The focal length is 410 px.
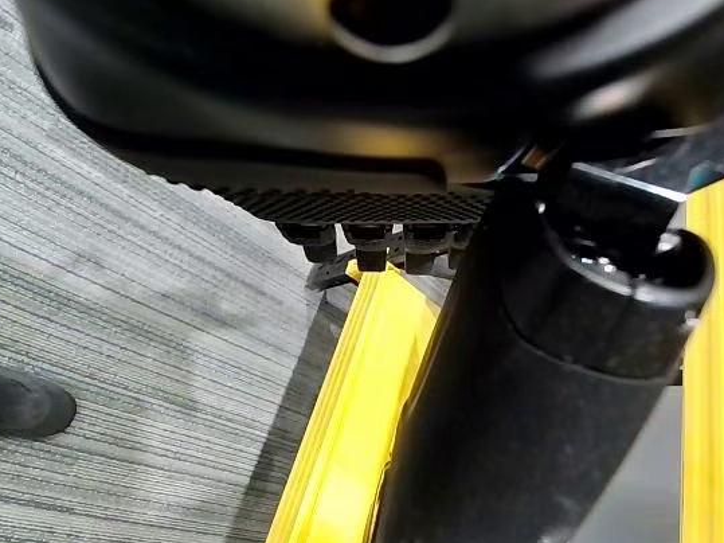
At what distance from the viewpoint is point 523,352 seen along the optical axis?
55 millimetres

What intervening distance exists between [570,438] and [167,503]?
25.37 inches

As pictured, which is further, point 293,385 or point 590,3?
point 293,385

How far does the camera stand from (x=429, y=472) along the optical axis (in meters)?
0.068

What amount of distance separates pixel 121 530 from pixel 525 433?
2.113ft

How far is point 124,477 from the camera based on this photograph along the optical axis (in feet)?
1.764

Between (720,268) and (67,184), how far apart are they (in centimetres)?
69.2

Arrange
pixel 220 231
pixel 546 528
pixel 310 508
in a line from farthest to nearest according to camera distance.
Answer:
pixel 220 231, pixel 310 508, pixel 546 528

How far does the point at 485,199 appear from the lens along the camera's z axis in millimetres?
68

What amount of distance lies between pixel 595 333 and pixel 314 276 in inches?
27.04

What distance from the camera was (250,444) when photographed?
2.058 feet

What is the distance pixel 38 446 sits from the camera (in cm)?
49.8

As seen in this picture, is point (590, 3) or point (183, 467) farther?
point (183, 467)

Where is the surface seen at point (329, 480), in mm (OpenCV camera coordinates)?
(-37, 242, 464)

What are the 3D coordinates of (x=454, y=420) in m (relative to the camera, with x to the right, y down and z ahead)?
(0.015, 0.024, 0.064)

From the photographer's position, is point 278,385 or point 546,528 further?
point 278,385

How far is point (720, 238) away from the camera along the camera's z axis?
0.256 meters

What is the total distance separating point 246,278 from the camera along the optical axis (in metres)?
0.667

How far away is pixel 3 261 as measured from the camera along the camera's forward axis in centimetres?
51.4

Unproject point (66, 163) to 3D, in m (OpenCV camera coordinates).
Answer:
(-0.372, -0.135, 0.568)

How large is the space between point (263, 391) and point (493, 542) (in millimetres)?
630

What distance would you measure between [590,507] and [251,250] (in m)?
0.656

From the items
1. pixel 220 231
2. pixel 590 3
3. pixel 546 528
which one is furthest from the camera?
pixel 220 231
